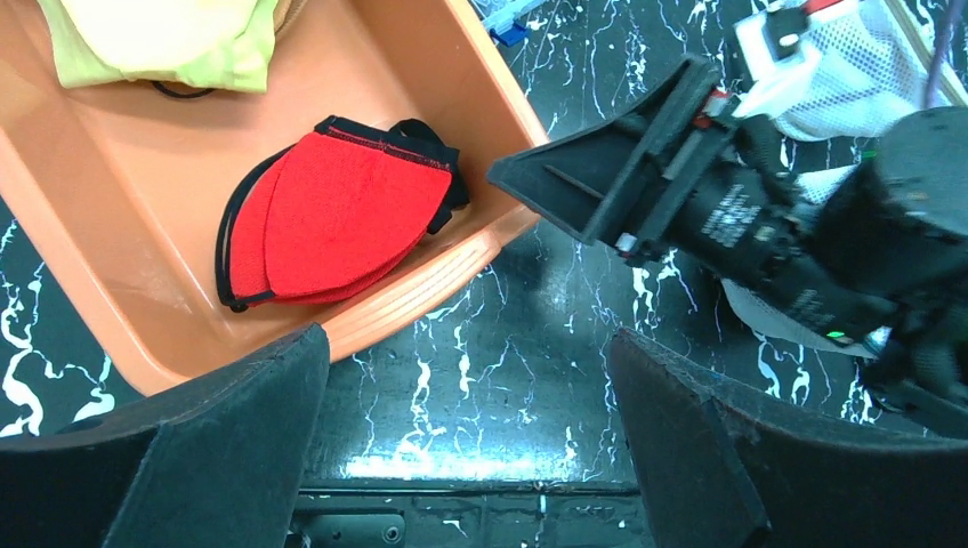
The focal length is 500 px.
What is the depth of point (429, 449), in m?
0.38
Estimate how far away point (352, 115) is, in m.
0.40
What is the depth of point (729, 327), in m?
0.48
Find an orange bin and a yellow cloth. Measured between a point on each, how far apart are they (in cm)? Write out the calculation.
Orange bin: pixel (126, 160), depth: about 34.4 cm
Yellow cloth: pixel (200, 42), depth: about 30.6 cm
Offset across the image: about 9.8 cm
Depth offset = 34.4 - 30.6 = 3.8 cm
Total distance = sqrt(offset across the image^2 + depth offset^2) = sqrt(9.8^2 + 3.8^2) = 10.5 cm
